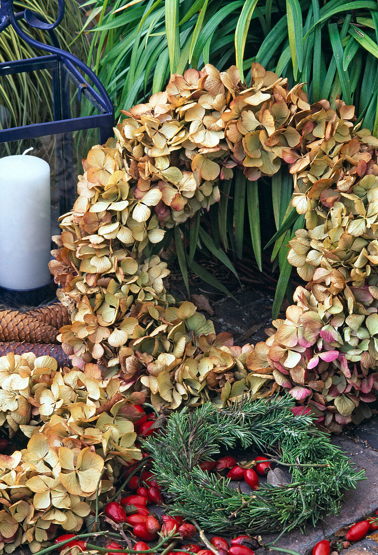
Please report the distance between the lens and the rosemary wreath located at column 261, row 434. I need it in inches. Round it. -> 27 inches, roughly.
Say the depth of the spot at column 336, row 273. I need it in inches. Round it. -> Around 27 inches.
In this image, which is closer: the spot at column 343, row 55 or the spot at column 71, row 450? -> The spot at column 71, row 450 is in front.
